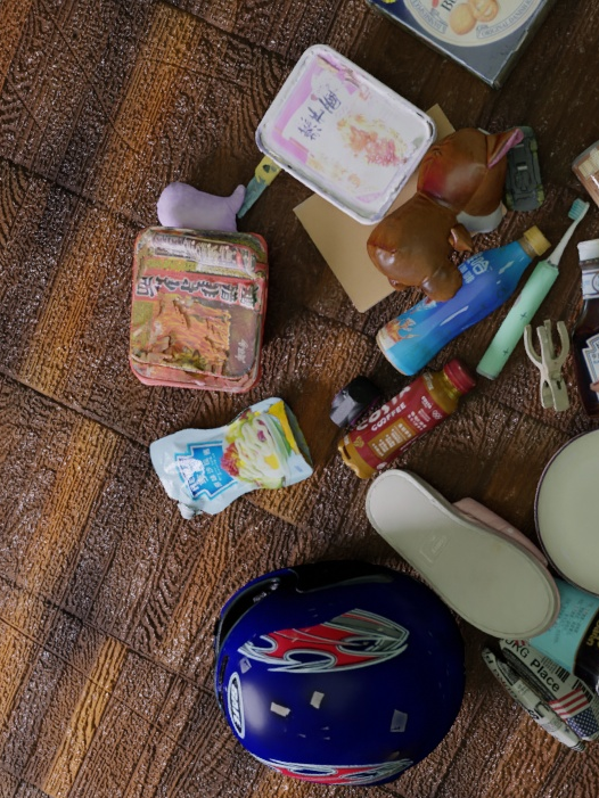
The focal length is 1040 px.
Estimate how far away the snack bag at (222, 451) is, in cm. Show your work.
Opposite edges: (163, 487), (303, 433)
True size ≈ 18.2 cm
Size in the image = √((303 - 163)² + (487 - 433)²) = 150 px
Distance from the camera = focal length · true size / size in the image = 1040 · 18.2 / 150 = 126.2 cm
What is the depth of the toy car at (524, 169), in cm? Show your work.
Opposite edges: (524, 126), (524, 212)
True size ≈ 9.5 cm
Size in the image = 212 - 126 = 86 px
Distance from the camera = focal length · true size / size in the image = 1040 · 9.5 / 86 = 114.9 cm
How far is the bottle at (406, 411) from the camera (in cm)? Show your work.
Opposite edges: (347, 466), (468, 368)
True size ≈ 17.9 cm
Size in the image = √((468 - 347)² + (466 - 368)²) = 156 px
Distance from the camera = focal length · true size / size in the image = 1040 · 17.9 / 156 = 119.3 cm
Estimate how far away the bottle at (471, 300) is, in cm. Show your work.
Opposite edges: (387, 359), (543, 234)
True size ≈ 22.4 cm
Size in the image = √((543 - 387)² + (359 - 234)²) = 200 px
Distance from the camera = focal length · true size / size in the image = 1040 · 22.4 / 200 = 116.5 cm
